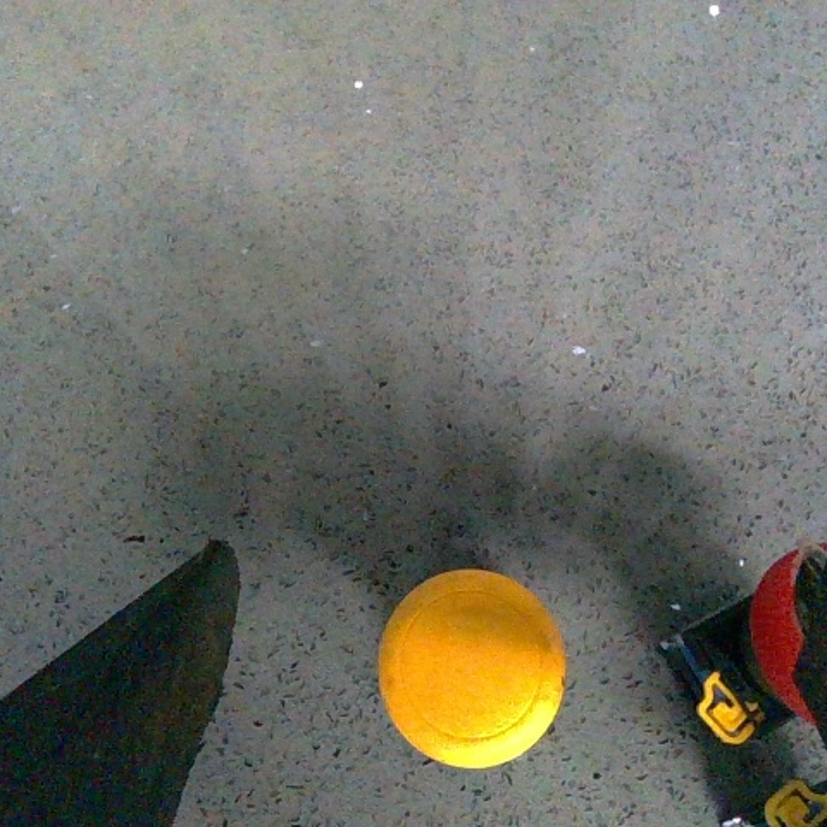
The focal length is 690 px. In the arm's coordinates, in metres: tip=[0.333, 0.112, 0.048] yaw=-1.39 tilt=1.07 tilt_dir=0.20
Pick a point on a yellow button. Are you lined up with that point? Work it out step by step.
Yellow button: at (471, 645)
Going straight down, the gripper lands at: (493, 638)
Gap right in the image: about -0.004 m
Gap up in the image: about -0.001 m
Image right, in the arm's axes = (cos(yaw), sin(yaw)) = (cos(-1.39), sin(-1.39)) = (0.180, -0.984)
Image up, in the arm's axes = (-sin(yaw), cos(yaw)) = (0.984, 0.180)
Move = gap right * image right + gap up * image up = -0.004 * (0.180, -0.984) + (-0.001) * (0.984, 0.180) = (-0.002, 0.004) m
New position = tip + move = (0.333, 0.112) + (-0.002, 0.004) = (0.331, 0.116) m
Distance to move = sqrt((-0.002)^2 + 0.004^2) = 0.004 m
Lined up (within 0.02 m)? 0.004 < 0.02, so yes
